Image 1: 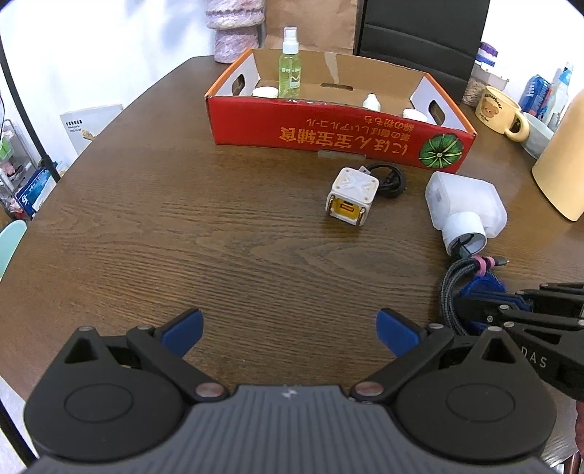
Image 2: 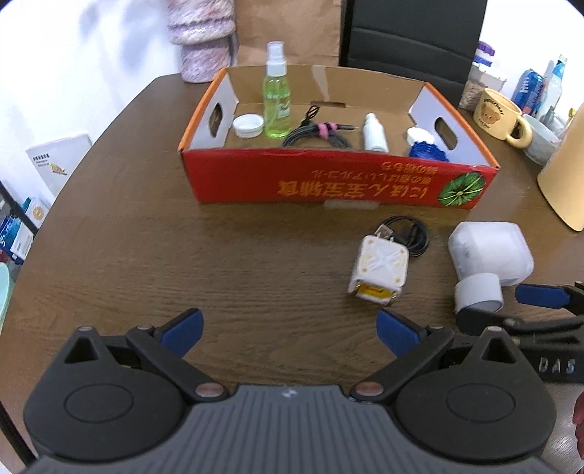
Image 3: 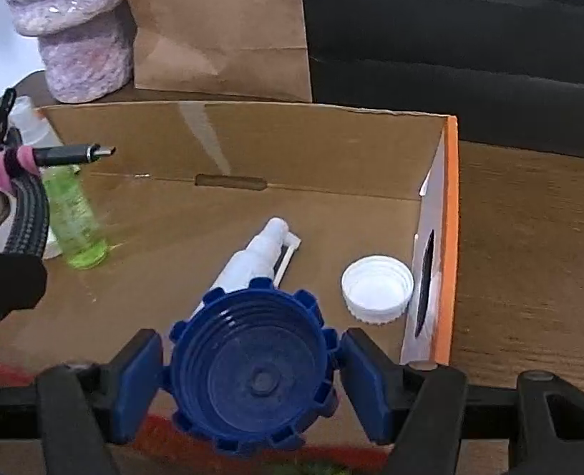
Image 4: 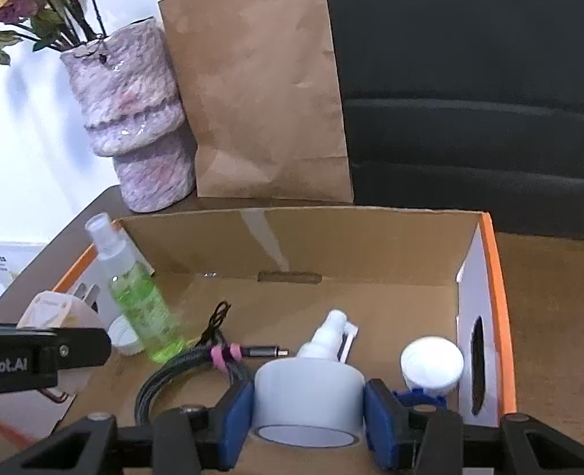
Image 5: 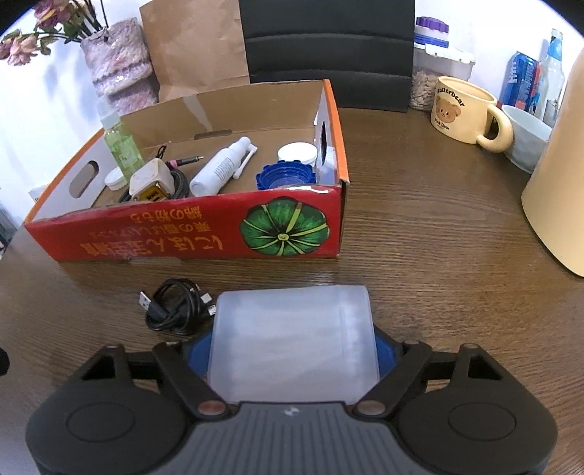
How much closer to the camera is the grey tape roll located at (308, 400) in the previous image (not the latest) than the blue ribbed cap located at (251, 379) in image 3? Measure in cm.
2.3 cm
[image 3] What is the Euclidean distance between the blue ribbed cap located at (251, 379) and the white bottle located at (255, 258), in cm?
17.5 cm
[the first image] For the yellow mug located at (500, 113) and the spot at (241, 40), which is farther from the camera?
the spot at (241, 40)
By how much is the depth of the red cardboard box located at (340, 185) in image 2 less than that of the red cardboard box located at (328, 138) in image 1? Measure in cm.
4.8 cm
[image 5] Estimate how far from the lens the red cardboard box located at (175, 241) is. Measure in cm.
19.2 cm
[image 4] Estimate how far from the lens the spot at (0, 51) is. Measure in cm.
39.3 cm
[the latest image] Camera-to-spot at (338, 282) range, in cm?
19.4 cm
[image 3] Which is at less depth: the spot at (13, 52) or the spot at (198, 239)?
the spot at (198, 239)
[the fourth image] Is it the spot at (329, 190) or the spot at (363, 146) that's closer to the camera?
the spot at (363, 146)
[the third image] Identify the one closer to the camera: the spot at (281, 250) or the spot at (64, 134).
the spot at (281, 250)
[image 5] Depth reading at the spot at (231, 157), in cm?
26.1 cm
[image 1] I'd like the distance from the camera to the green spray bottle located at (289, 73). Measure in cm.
33.9 cm
